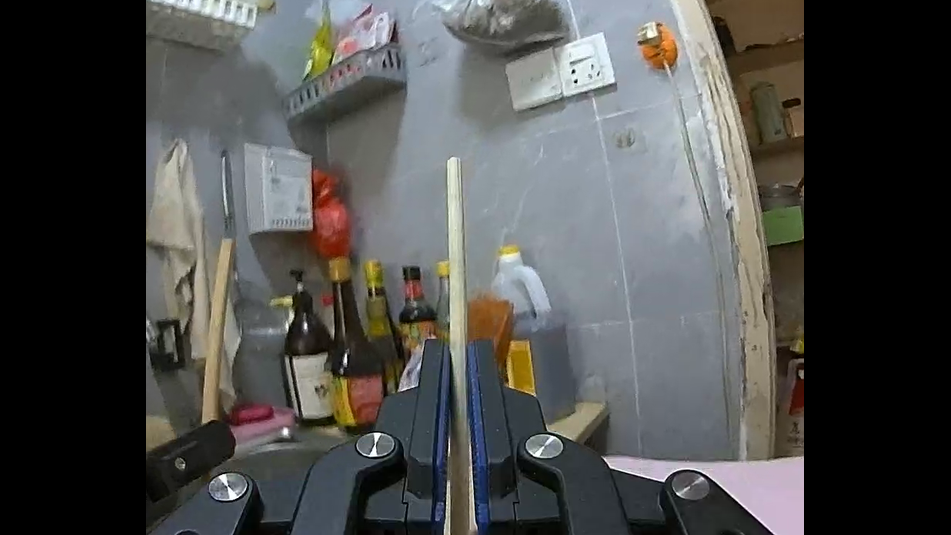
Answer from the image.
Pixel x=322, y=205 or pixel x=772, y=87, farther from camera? pixel x=772, y=87
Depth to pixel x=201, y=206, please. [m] 0.671 m
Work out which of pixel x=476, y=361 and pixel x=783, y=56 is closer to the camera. pixel x=476, y=361
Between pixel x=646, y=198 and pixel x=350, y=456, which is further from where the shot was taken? pixel x=646, y=198
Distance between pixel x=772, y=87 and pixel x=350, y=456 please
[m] 2.046 m
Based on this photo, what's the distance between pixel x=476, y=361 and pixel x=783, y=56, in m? 2.064 m
